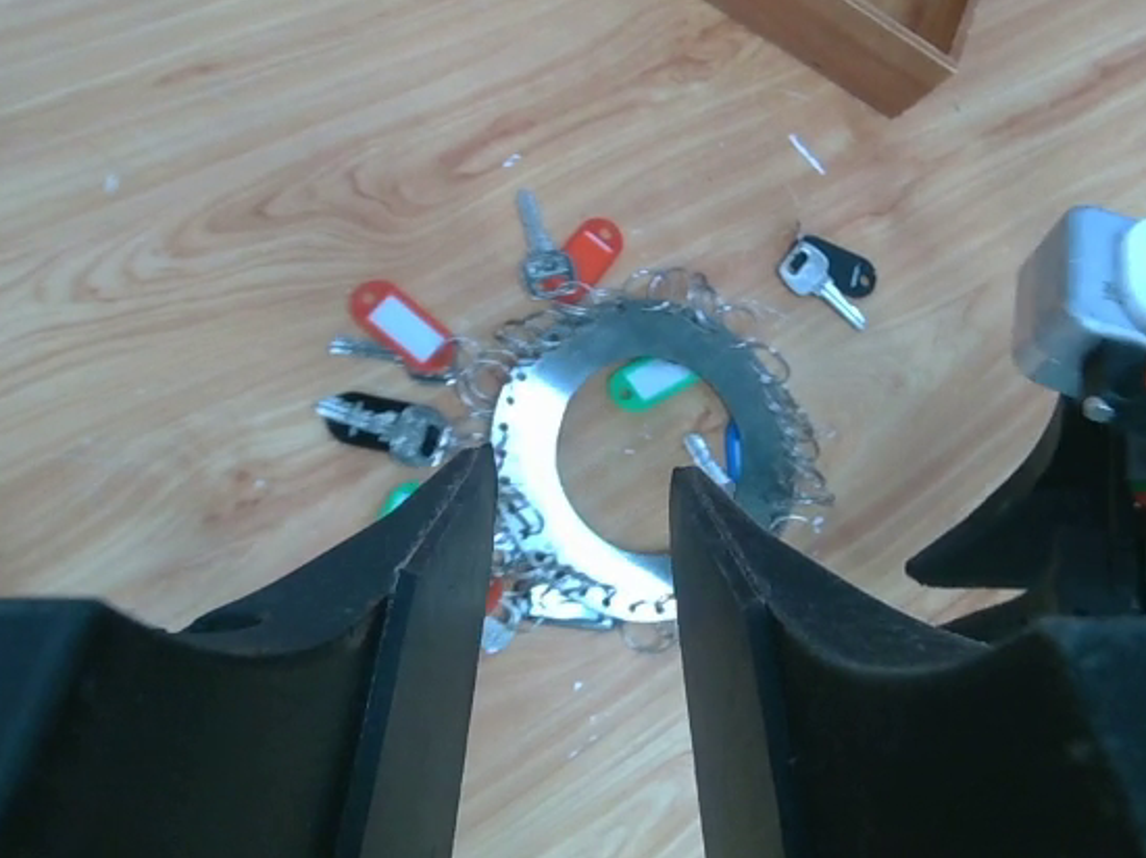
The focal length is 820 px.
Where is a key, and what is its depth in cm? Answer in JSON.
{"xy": [803, 271], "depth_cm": 39.9}
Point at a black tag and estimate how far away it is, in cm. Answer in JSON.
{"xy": [853, 273], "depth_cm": 40.8}
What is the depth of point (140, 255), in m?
0.321
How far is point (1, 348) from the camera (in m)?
0.301
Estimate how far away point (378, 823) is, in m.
0.073
